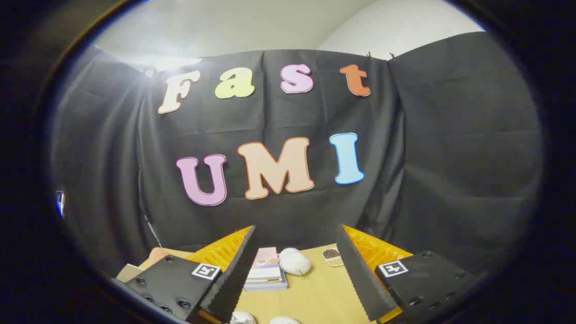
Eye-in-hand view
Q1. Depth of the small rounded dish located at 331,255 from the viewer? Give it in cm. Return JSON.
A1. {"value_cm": 62.3}

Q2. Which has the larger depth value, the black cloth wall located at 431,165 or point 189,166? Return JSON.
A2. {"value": "point 189,166"}

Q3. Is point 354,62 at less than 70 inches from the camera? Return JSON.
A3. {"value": true}

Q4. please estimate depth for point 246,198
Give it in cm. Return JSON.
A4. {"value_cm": 86.6}

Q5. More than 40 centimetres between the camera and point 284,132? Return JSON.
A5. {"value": true}

